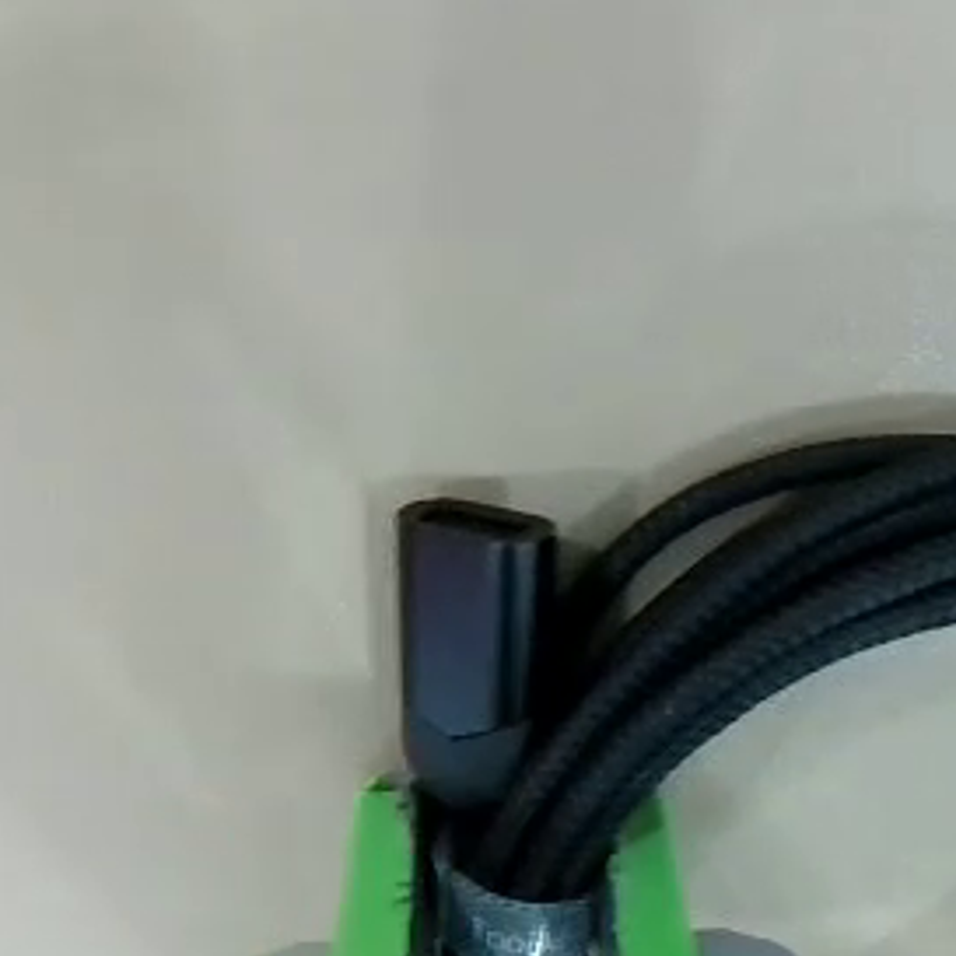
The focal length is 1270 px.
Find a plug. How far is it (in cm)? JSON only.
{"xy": [460, 621], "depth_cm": 12.7}
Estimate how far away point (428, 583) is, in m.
0.127
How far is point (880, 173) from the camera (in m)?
0.130
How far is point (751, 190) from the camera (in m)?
0.130
